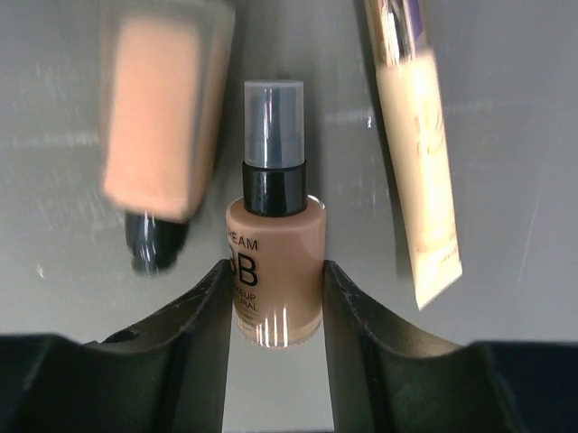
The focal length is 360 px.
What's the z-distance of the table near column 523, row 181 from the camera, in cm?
Roughly 14.3 centimetres.

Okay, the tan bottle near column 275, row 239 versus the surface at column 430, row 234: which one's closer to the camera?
The tan bottle near column 275, row 239 is the nearer one.

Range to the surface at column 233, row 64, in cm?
It's roughly 12.7 centimetres from the lens.

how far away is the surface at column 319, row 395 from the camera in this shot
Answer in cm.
The camera is 19.8 centimetres from the surface at column 319, row 395.

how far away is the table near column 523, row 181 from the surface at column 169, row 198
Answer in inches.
About 5.5 inches, straight-line.

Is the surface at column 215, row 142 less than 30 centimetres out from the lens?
Yes

